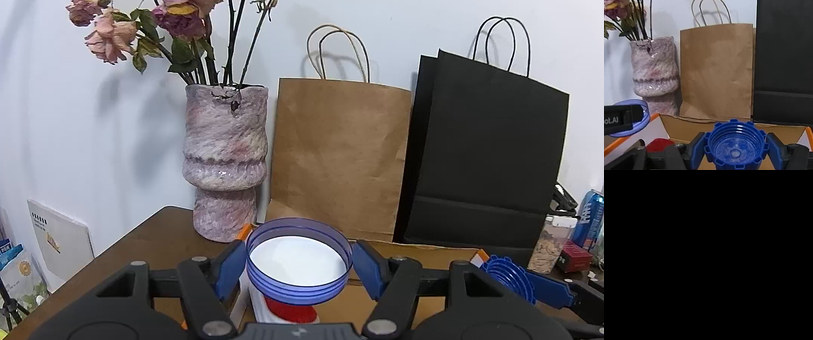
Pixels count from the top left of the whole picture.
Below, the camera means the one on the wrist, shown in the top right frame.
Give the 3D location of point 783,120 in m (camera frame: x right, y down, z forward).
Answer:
(0.149, 0.072, 0.336)

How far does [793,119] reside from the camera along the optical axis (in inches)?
12.90

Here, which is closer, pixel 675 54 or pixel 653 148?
pixel 653 148

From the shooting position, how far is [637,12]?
425mm

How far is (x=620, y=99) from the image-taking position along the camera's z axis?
69.1 cm

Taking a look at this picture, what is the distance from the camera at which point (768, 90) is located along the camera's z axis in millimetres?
339

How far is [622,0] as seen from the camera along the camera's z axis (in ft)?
1.117

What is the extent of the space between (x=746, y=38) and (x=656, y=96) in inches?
10.59

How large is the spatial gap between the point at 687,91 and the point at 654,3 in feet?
1.001

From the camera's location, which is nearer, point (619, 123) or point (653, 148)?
point (619, 123)

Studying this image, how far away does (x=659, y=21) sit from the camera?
527 mm

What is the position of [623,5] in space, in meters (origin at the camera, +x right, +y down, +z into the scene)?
(-0.199, -0.178, 0.348)

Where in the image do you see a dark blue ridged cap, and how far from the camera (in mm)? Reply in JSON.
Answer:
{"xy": [735, 147], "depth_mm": 133}

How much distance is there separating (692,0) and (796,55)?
12.81 inches

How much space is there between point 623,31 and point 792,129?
1.560ft

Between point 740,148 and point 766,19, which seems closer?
point 740,148

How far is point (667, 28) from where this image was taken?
0.521 meters

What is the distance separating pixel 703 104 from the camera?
1.473 ft
